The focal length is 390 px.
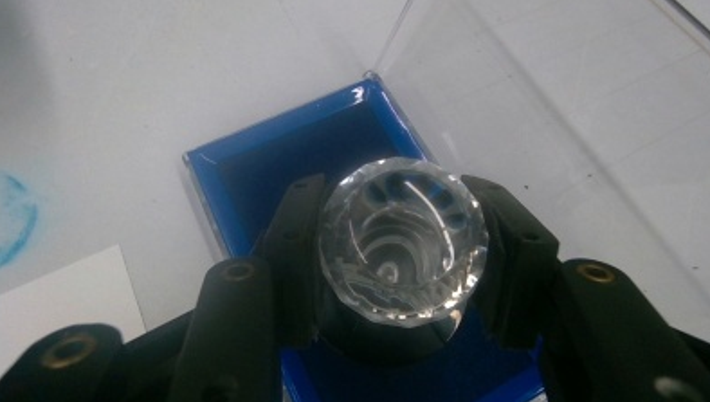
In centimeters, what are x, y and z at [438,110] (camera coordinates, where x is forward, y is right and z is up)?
(18.1, 3.9, 4.2)

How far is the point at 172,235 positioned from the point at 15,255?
59mm

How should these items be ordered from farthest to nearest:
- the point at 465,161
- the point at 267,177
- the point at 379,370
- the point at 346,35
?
the point at 346,35 → the point at 465,161 → the point at 267,177 → the point at 379,370

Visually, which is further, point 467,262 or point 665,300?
point 665,300

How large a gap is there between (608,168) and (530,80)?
0.06 m

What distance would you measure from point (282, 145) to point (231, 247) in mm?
44

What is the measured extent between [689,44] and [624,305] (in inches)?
8.61

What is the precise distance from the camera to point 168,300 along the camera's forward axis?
146 mm

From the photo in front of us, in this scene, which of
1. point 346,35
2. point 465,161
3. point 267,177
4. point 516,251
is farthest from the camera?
point 346,35

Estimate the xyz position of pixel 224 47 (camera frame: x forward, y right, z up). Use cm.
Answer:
(19.1, -6.4, 7.5)

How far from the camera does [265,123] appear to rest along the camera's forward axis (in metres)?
0.16

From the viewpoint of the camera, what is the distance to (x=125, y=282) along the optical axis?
148mm

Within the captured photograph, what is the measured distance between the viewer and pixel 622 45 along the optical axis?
200mm

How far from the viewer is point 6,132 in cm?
17.1

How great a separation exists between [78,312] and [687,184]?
0.26 metres

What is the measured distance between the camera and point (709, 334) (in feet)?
0.48

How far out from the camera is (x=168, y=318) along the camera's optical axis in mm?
144

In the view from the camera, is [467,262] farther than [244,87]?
No

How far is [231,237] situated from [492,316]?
0.10 metres

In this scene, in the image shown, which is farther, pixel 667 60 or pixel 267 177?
pixel 667 60

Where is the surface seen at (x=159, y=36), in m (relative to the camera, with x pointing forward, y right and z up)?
(0.193, -0.096, 0.081)

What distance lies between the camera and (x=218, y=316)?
0.06 metres

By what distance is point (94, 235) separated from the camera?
0.15 meters
